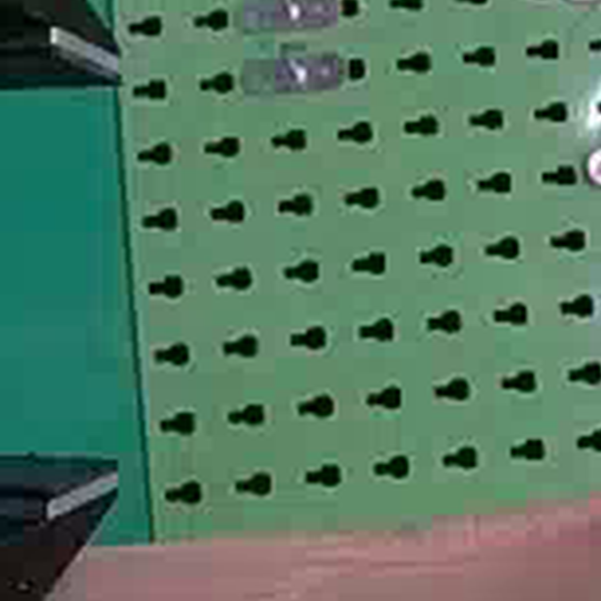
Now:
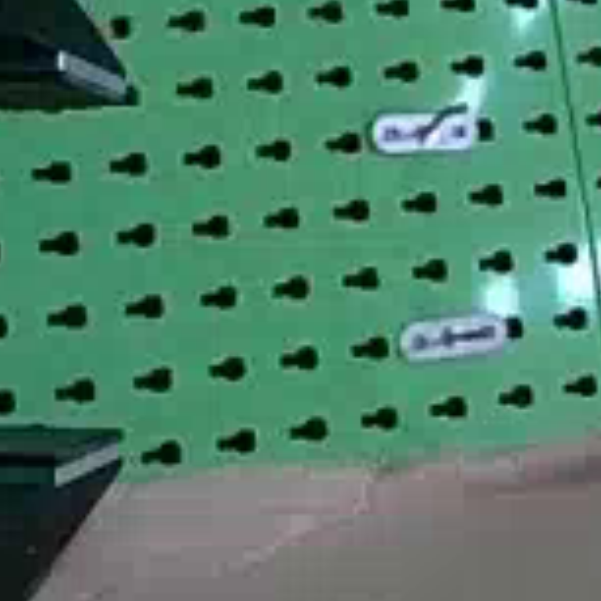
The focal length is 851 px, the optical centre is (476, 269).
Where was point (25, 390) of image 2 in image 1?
[272, 404]
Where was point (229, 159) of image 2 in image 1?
[453, 191]
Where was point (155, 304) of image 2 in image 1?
[386, 327]
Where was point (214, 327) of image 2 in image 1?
[440, 350]
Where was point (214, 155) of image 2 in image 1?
[439, 188]
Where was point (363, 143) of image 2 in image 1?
[579, 175]
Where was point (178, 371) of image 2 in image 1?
[406, 390]
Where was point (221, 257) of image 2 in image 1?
[446, 284]
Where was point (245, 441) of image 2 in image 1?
[468, 458]
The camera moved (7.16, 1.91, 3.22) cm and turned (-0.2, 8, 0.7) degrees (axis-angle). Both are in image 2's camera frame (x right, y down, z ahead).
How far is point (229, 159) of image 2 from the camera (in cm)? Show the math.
Same point in image 1: (453, 191)
Lens distortion: small
Without the rotation = (453, 191) rotated by (0.2, -8, -0.7) degrees = (332, 188)
Disparity in x = 332 - 229 = 103 px
Pixels from centre = 332 - 476 = -144 px
Depth = (focal length × move right - pixels from centre × move ahead) / disparity = (851 × 7.16 - (-144) × 3.22) / 103 = (6093.16 - (-463.68)) / 103 = 6556.84 / 103 = 63.7 cm
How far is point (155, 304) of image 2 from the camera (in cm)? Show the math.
Same point in image 1: (386, 327)
Lens distortion: small
Without the rotation = (386, 327) rotated by (0.2, -8, -0.7) degrees = (264, 327)
Disparity in x = 264 - 155 = 109 px
Pixels from centre = 264 - 476 = -212 px
Depth = (focal length × move right - pixels from centre × move ahead) / disparity = (851 × 7.16 - (-212) × 3.22) / 109 = (6093.16 - (-682.64)) / 109 = 6775.8 / 109 = 62.2 cm
